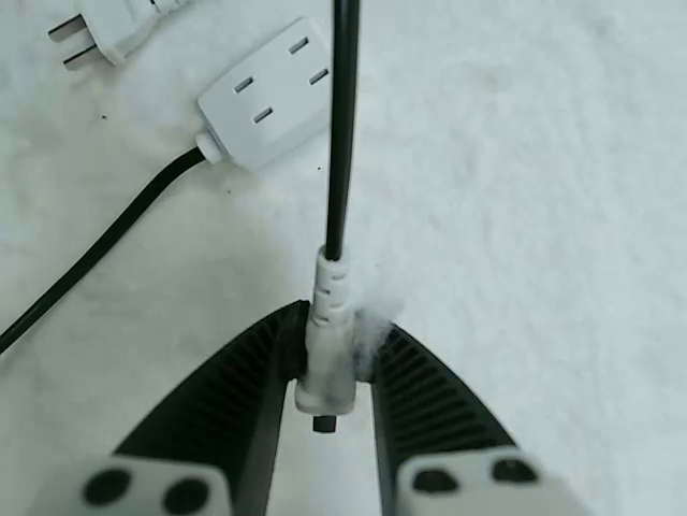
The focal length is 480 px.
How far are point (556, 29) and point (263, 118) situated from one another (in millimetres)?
105

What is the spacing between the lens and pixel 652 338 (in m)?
0.163

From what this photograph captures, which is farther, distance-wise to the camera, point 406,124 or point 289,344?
point 406,124

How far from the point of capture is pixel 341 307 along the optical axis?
0.389 feet

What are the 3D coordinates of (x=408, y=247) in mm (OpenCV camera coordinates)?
(20, -4, 171)

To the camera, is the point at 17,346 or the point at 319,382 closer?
the point at 319,382

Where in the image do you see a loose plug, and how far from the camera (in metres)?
(102, 32), 0.177 metres

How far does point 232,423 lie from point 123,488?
2.4 centimetres

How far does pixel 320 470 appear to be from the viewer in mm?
173

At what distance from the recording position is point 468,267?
169 millimetres

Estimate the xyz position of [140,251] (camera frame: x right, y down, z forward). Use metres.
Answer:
(-0.079, -0.003, 0.180)

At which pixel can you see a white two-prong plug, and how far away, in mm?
(324, 367), 127 mm

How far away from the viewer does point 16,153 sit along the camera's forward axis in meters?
0.185

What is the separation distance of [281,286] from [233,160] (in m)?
0.047

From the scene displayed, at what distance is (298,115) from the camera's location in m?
0.155

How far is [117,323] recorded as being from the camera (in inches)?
7.11

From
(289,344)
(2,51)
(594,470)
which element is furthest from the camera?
(2,51)

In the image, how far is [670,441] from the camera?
16.2 centimetres

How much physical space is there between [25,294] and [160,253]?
0.055 metres
